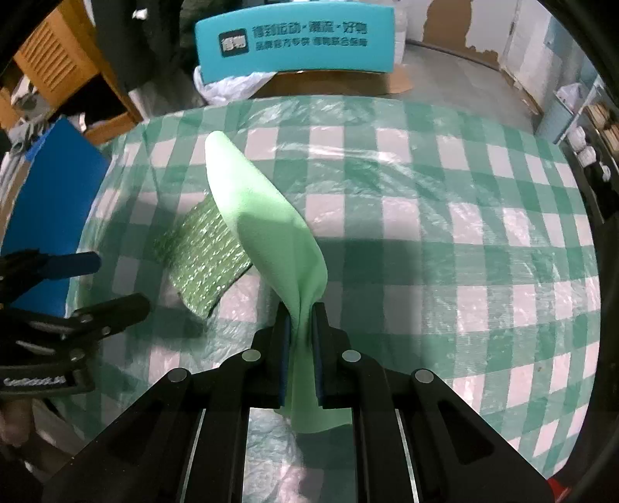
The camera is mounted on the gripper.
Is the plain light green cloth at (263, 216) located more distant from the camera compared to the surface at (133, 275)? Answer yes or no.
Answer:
No
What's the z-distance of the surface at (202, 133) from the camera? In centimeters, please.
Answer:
21 cm
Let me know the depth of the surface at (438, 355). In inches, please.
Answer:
5 in
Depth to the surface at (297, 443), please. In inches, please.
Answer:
5 in
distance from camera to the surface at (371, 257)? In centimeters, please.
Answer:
17 cm
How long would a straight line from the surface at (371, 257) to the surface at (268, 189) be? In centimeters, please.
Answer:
9 cm
